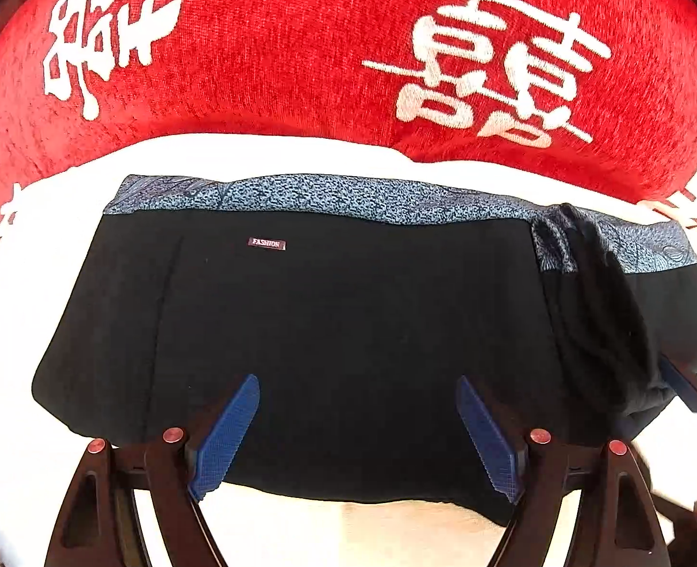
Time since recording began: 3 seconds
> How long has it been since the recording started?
3 seconds
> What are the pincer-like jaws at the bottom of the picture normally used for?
They are used for gripping and picking up objects.
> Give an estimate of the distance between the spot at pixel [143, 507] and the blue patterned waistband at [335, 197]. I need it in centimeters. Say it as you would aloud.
Thirty-two centimetres.
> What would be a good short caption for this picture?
Robot gripper over a dark garment
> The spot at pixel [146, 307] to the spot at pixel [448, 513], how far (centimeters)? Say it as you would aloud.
Twenty-eight centimetres.
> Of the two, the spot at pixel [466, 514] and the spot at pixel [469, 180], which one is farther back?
The spot at pixel [469, 180].
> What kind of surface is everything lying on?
A pale, whitish surface
